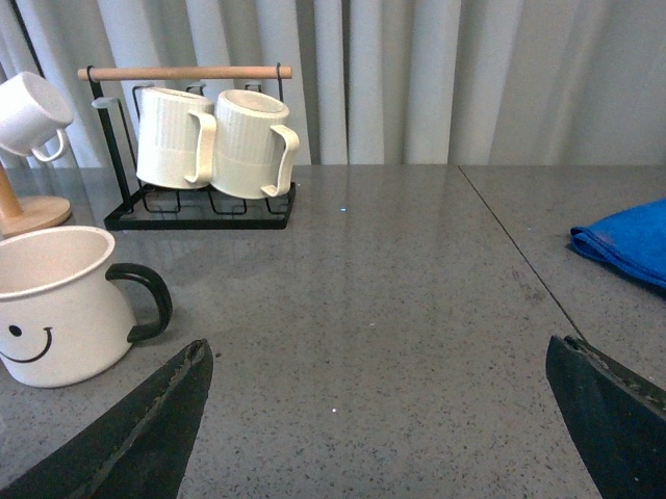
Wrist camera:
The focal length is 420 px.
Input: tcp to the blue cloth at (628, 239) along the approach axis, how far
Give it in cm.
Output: 30.3 centimeters
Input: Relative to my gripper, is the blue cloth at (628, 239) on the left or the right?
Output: right
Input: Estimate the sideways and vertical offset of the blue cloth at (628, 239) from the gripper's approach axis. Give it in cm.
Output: 29.7 centimeters right, 13.1 centimeters down
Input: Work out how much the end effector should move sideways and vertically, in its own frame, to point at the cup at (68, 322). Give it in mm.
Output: 181 millimeters left, 102 millimeters down
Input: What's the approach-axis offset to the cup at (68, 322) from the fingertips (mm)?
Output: 133 millimeters
